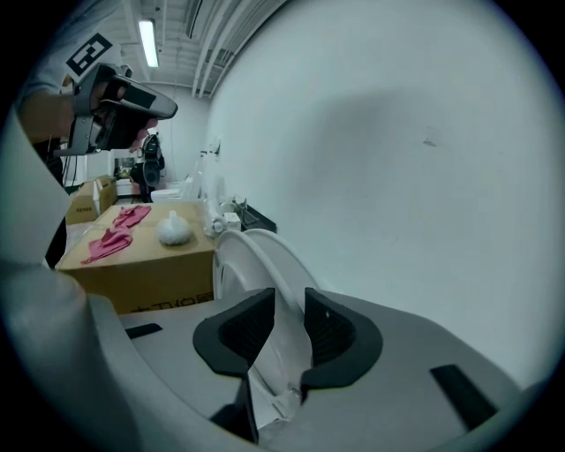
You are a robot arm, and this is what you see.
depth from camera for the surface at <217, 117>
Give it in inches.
59.5 inches

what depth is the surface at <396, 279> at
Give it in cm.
22.8 centimeters

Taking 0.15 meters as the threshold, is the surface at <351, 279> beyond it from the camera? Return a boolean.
True

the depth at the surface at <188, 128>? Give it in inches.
87.3 inches

